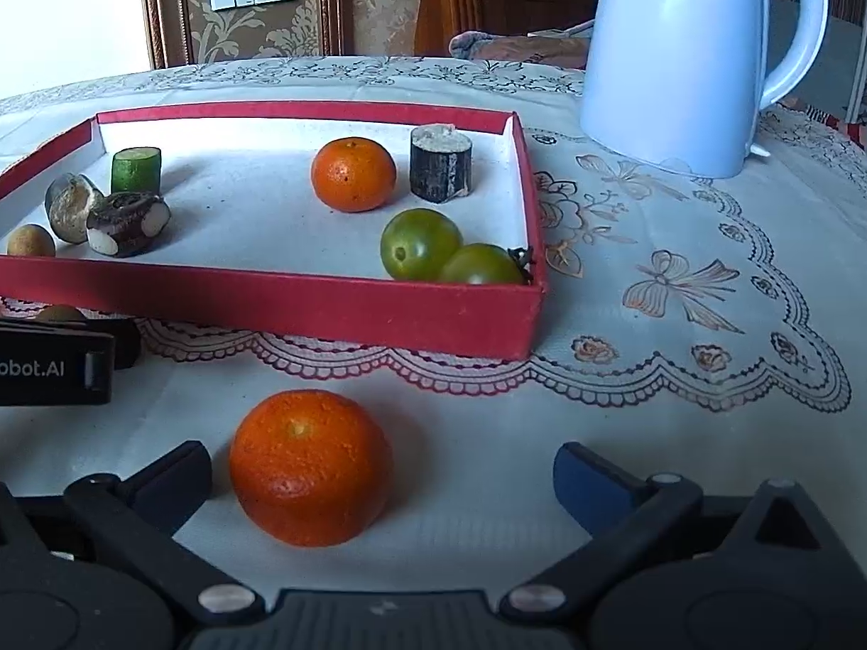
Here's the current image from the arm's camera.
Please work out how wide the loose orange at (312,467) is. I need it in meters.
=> ~0.042 m
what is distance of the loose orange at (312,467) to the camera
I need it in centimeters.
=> ~12.0 cm
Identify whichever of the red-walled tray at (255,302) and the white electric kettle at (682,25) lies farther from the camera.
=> the white electric kettle
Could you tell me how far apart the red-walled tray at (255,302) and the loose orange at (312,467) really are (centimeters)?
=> ~8.5 cm
